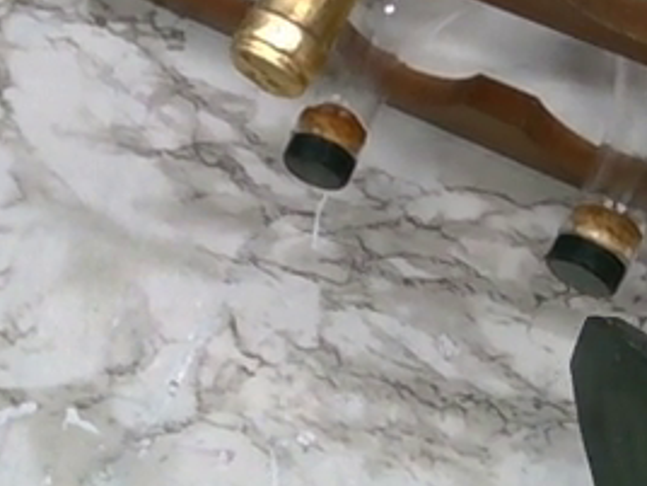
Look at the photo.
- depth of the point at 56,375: 17.9 in
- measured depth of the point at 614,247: 14.9 in
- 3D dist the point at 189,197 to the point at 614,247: 7.6 in
